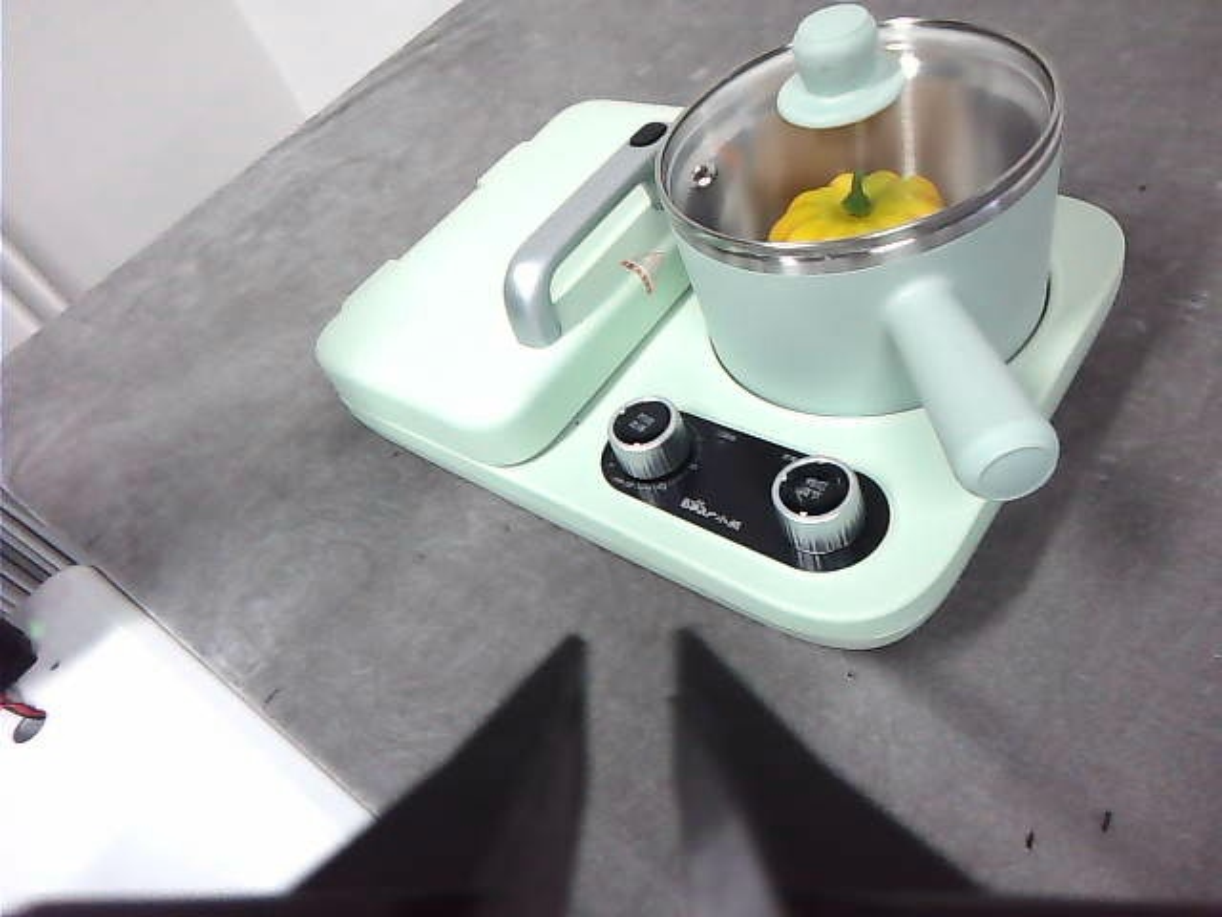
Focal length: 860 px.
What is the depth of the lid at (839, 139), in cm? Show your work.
True size ≈ 15.4 cm
Edges: (663, 189), (1052, 79)
Size in the image = √((1052 − 663)² + (189 − 79)²) = 404 px
Depth = focal length × true size / size in the image = 860 × 15.4 / 404 = 32.8 cm
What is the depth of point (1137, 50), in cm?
56.6
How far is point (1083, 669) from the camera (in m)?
0.327
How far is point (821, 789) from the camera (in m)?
0.081
